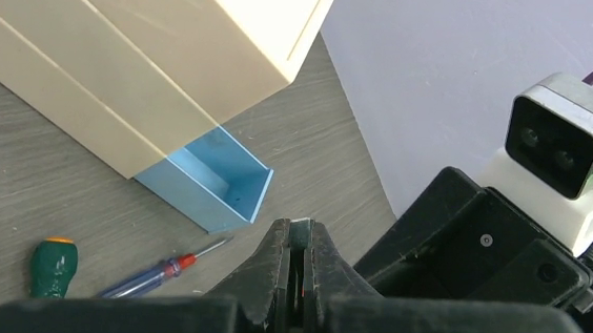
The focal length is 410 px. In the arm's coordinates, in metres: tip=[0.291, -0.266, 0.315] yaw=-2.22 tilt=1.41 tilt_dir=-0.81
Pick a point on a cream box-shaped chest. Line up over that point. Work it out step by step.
Cream box-shaped chest: pixel (175, 23)
Where the gripper would land: (39, 313)
Gap right in the picture ≈ -0.022 m (measured in the arm's xy plane; from this camera angle, the point appears right of the landing spot)
Gap up in the picture ≈ 0.151 m
Picture right, in the arm's axes = (cos(yaw), sin(yaw)) = (cos(-2.22), sin(-2.22)) = (-0.605, -0.797)
Picture up, in the arm's axes = (-sin(yaw), cos(yaw)) = (0.797, -0.605)
Move = gap right * picture right + gap up * picture up = -0.022 * (-0.605, -0.797) + 0.151 * (0.797, -0.605) = (0.134, -0.074) m
New position = tip + move = (0.291, -0.266) + (0.134, -0.074) = (0.425, -0.340) m
Length of the move = sqrt(0.134^2 + (-0.074)^2) = 0.153 m
Lined up already (within 0.02 m)? 0.153 >= 0.02, so no
